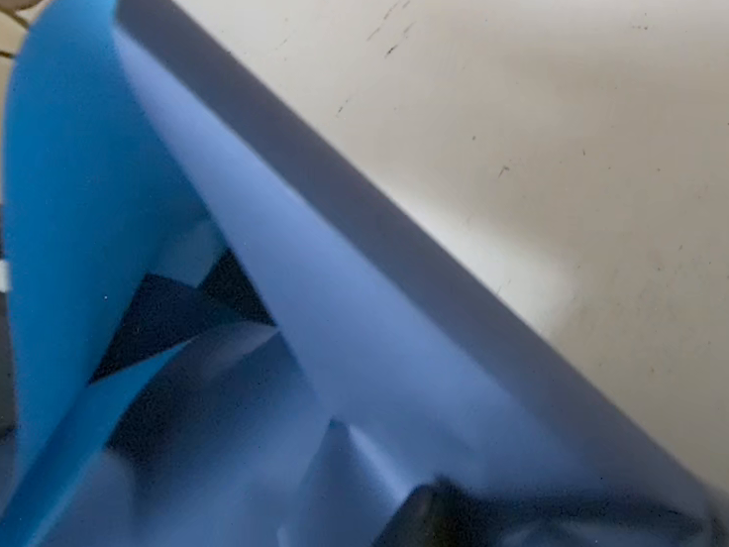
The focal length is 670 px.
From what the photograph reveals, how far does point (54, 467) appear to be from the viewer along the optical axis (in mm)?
150

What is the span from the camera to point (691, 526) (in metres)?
0.082

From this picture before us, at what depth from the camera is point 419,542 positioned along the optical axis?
8.9 cm

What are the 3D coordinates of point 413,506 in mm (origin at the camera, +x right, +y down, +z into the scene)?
(7, 28, 95)

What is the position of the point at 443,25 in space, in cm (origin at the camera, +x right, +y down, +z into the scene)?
(4.0, -12.7, 36.2)

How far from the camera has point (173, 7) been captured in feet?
0.303

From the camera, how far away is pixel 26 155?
10.8cm

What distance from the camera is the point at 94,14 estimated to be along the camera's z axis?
3.68 inches

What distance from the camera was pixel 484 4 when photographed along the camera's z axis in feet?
1.121

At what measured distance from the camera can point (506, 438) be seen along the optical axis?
88 mm

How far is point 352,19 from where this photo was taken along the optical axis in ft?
1.410
